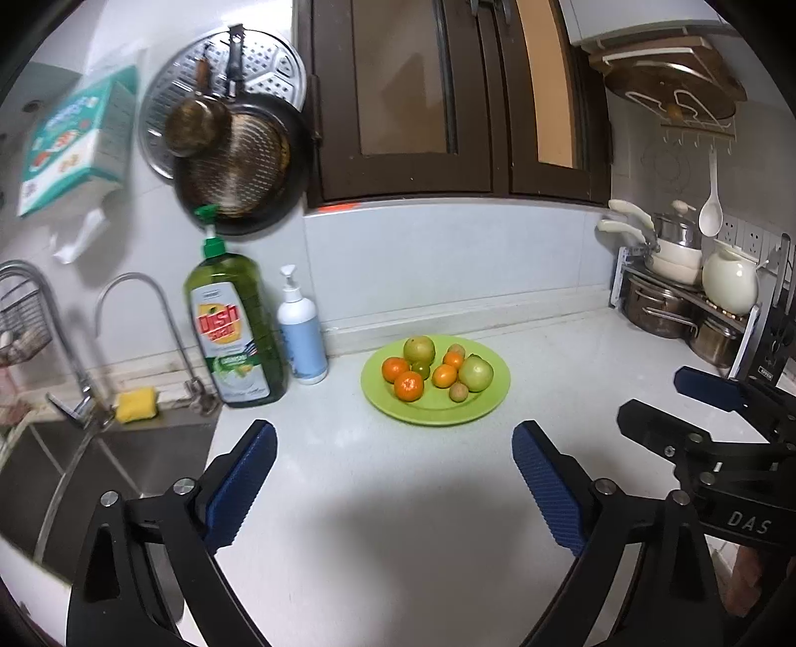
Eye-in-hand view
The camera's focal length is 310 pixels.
Give the large green apple's coordinates in the camera frame, in metres, with axes x right, y down, z forward.
=> (0.112, 0.047, 0.408)
